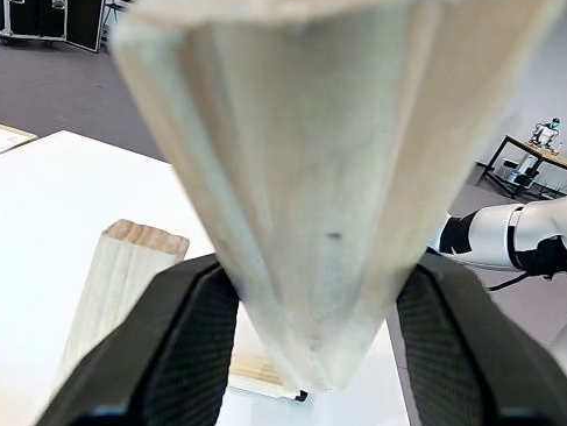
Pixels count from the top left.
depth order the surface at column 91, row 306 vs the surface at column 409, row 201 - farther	The surface at column 91, row 306
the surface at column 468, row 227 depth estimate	14.3 in
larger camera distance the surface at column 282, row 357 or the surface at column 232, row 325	The surface at column 282, row 357
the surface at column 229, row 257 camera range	2.9 in
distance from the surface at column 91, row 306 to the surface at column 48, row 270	12.9 in
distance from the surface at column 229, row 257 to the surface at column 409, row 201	1.5 in
